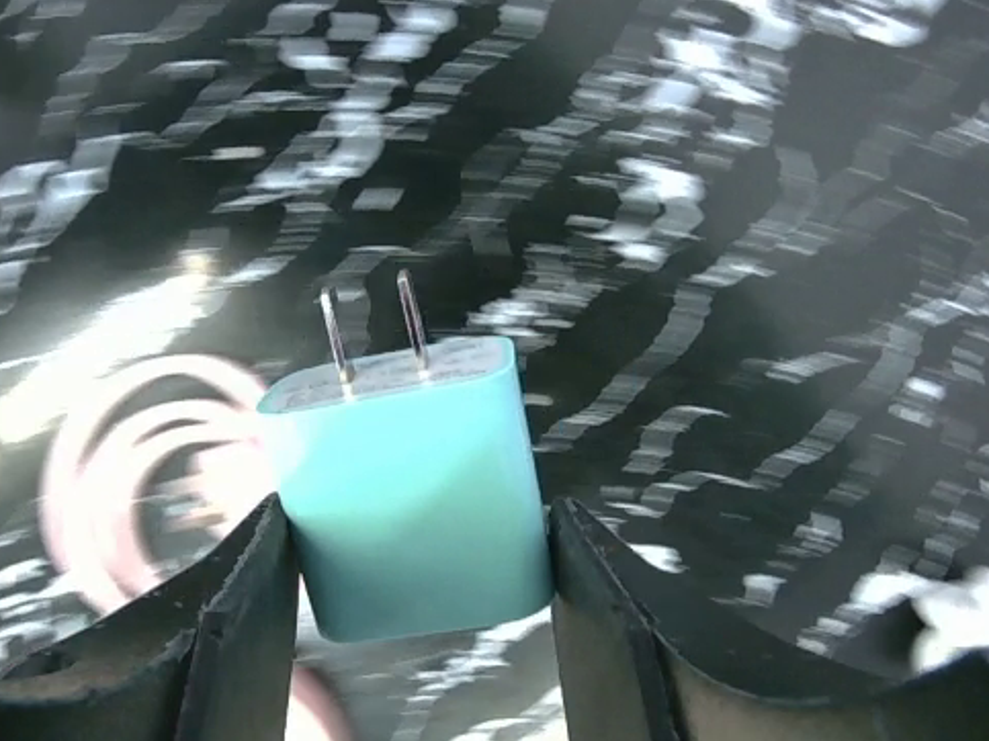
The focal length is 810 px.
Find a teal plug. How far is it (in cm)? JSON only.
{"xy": [398, 451], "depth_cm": 12.3}
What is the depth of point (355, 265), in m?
0.325
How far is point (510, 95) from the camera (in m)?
0.322
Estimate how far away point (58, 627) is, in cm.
33.2
